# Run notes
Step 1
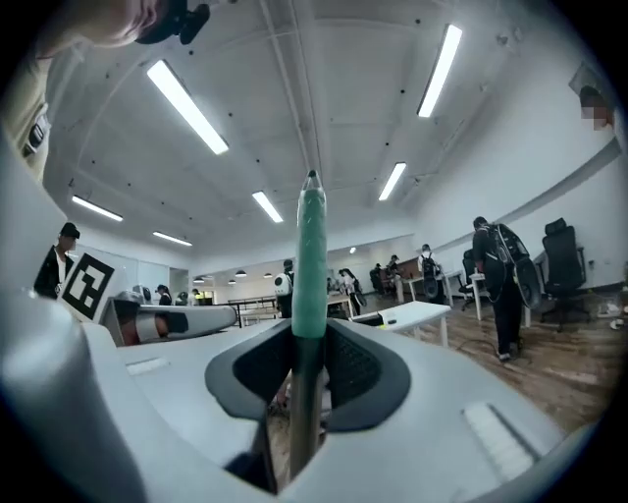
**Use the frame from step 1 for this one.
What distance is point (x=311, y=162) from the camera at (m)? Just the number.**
2.78

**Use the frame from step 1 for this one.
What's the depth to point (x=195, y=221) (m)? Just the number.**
4.19

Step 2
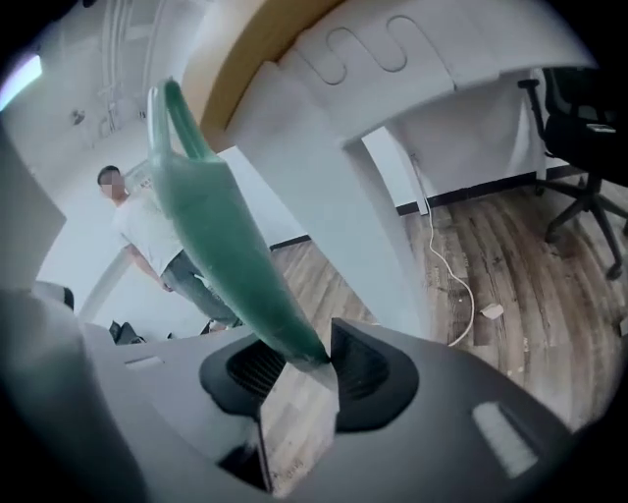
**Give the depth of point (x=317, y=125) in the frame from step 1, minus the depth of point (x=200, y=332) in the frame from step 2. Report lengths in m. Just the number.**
0.47

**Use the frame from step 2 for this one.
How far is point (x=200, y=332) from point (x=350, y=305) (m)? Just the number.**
2.01

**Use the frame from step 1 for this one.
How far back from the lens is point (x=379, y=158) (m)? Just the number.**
2.77

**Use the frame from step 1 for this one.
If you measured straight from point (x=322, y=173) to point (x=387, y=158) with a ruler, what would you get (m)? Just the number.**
1.49

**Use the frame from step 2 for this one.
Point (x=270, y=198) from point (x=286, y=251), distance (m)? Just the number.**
0.73

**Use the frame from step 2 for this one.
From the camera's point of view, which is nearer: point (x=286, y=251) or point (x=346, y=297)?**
point (x=346, y=297)

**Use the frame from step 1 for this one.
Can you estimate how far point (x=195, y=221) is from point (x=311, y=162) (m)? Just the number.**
4.17

